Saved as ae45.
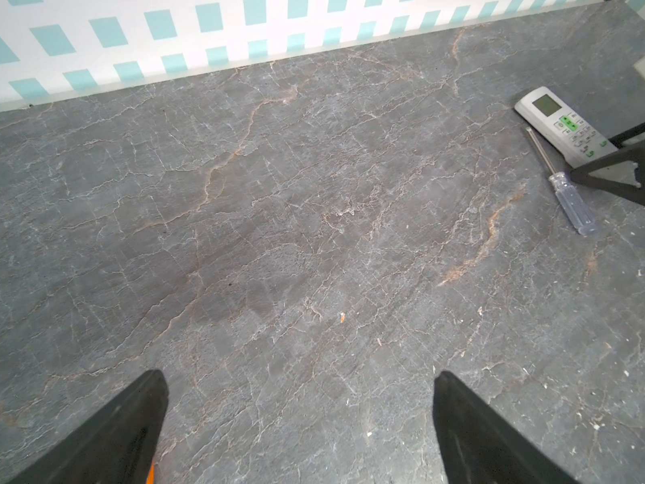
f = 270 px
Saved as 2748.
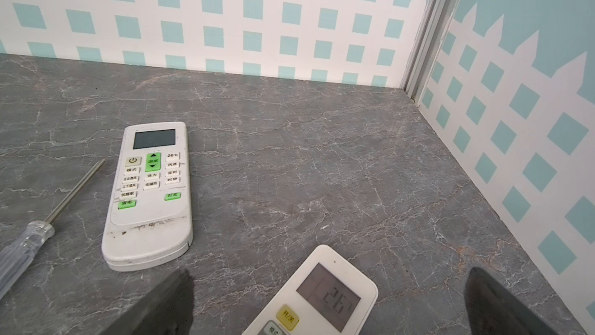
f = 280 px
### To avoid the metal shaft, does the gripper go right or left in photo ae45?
left

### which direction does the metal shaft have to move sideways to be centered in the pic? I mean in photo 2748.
right

